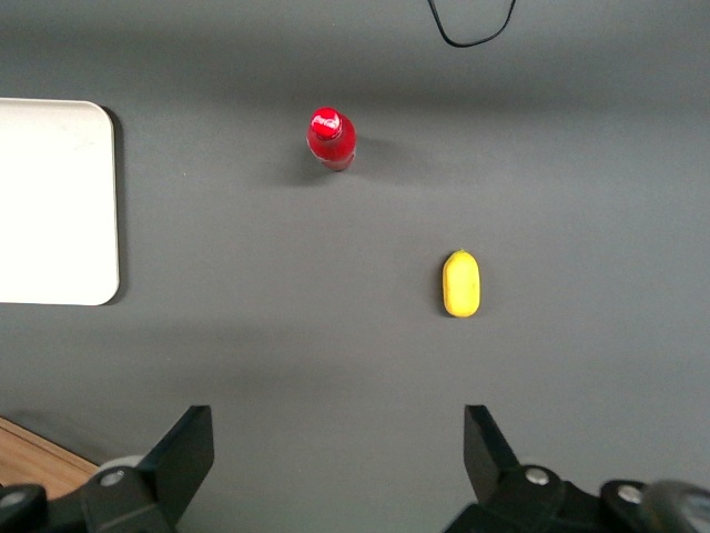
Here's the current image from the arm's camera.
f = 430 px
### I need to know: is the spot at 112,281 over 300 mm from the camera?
yes

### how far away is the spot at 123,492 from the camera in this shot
Around 95 mm.

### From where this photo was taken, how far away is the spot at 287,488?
I'd estimate 619 mm.

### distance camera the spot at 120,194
Roughly 565 mm.

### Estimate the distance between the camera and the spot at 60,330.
The spot at 60,330 sits about 586 mm away.

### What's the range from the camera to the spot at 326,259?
580 mm or so.

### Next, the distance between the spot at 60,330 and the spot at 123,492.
Around 612 mm.

